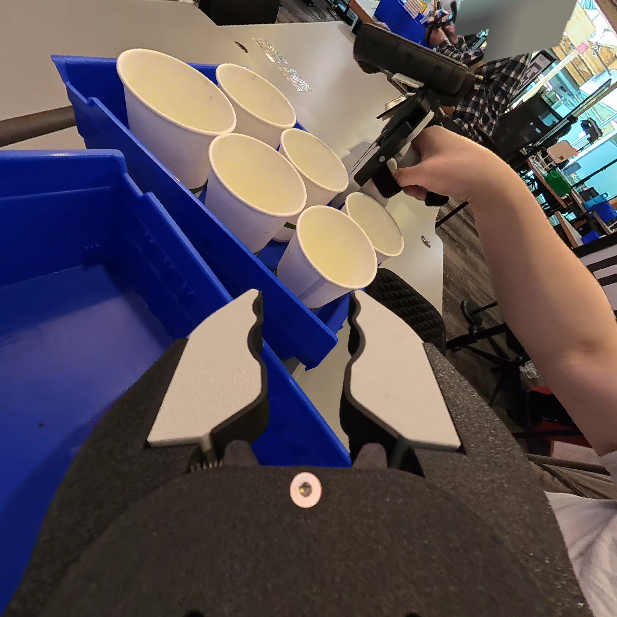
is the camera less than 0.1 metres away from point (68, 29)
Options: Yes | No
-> No
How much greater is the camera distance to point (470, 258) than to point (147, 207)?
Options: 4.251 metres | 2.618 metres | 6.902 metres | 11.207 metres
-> 2.618 metres
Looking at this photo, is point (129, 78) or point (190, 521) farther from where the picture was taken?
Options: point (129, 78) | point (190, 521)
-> point (129, 78)
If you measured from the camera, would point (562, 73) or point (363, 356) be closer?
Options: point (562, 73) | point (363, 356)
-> point (363, 356)
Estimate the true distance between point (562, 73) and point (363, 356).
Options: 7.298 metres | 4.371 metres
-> 7.298 metres
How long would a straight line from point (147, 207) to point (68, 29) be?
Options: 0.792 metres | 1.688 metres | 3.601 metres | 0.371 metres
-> 0.371 metres
